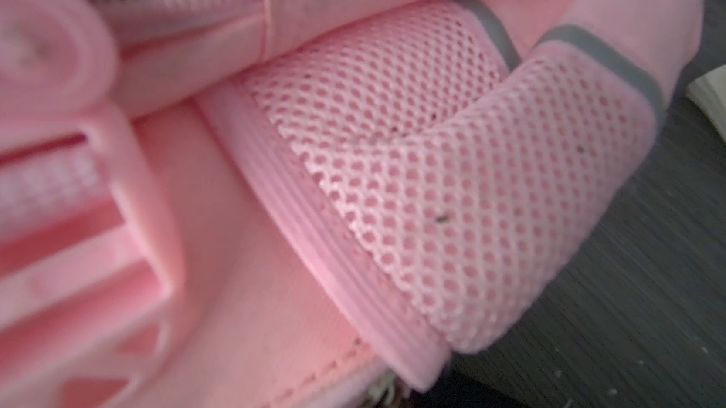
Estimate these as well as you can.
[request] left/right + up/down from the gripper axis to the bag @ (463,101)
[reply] right: 2.7 cm; up: 7.3 cm
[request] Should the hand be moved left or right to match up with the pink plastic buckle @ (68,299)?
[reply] left
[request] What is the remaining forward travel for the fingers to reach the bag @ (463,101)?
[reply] ~0.7 cm
